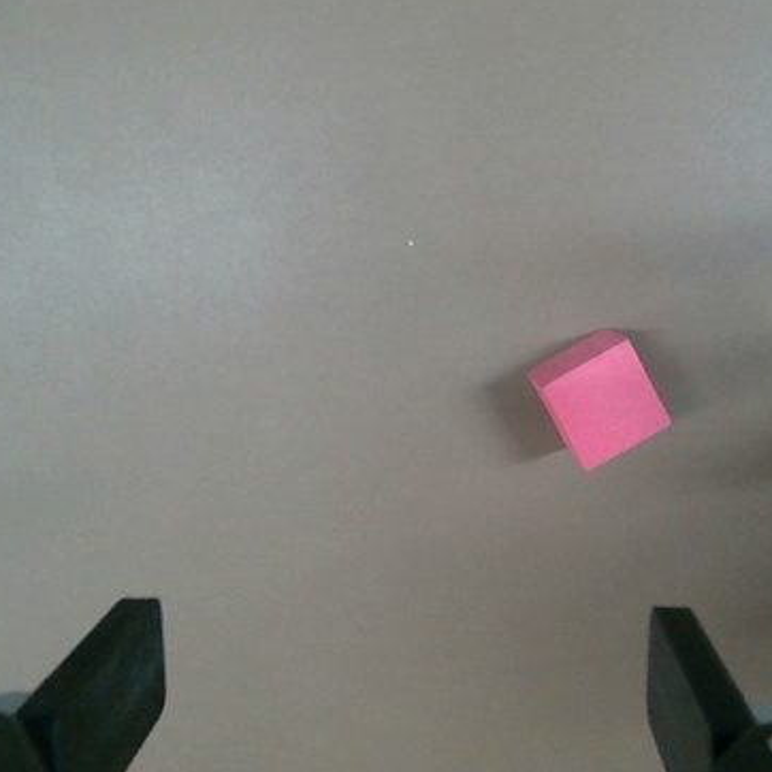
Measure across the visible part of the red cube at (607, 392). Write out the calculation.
Actual size ~ 6.4 cm
Opposite edges: (552, 424), (647, 370)
Size in pixels = sqrt((647 - 552)**2 + (424 - 370)**2) = 109 px
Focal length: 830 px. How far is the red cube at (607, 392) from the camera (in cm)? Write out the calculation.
Depth = focal length * actual size / size in pixels = 830 * 6.4 / 109 = 48.7 cm
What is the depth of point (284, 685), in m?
0.566
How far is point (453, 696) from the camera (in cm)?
57.2
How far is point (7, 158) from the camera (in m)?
0.515
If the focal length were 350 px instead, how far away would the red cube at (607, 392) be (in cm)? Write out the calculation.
Depth = focal length * actual size / size in pixels = 350 * 6.4 / 109 = 20.6 cm
